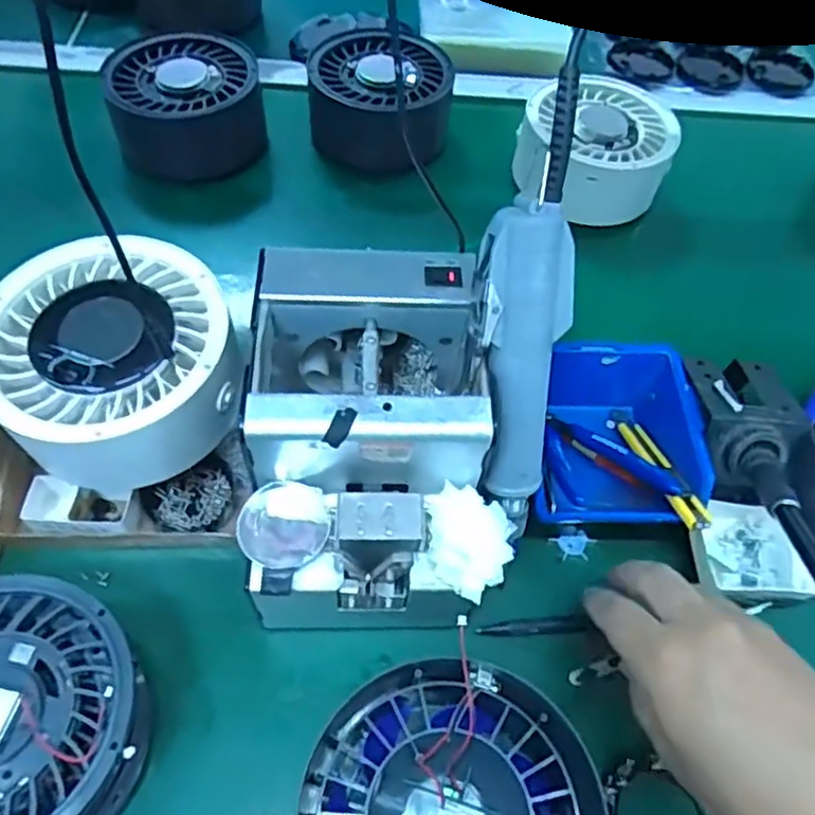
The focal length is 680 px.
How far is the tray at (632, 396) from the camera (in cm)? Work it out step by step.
Opposite edges: (621, 343), (621, 524)
True size ≈ 12.4 cm
Apparent size = 524 − 343 = 181 px
Distance = focal length × true size / apparent size = 680 × 12.4 / 181 = 46.6 cm
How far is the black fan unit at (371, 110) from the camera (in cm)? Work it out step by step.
Opposite edges: (383, 26), (383, 175)
True size ≈ 14.8 cm
Apparent size = 175 − 26 = 149 px
Distance = focal length × true size / apparent size = 680 × 14.8 / 149 = 67.5 cm
